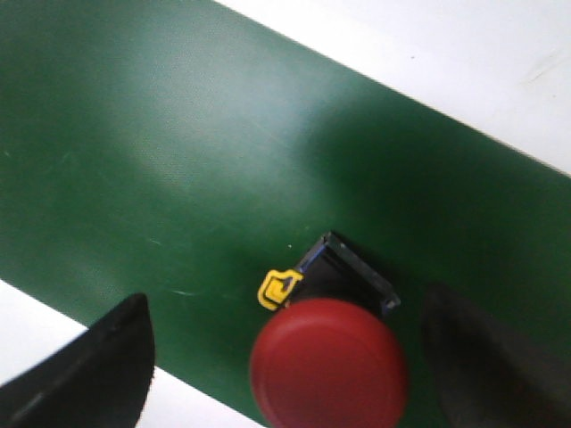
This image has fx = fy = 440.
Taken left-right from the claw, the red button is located 0.8 cm right.
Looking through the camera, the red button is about 10.7 cm away.
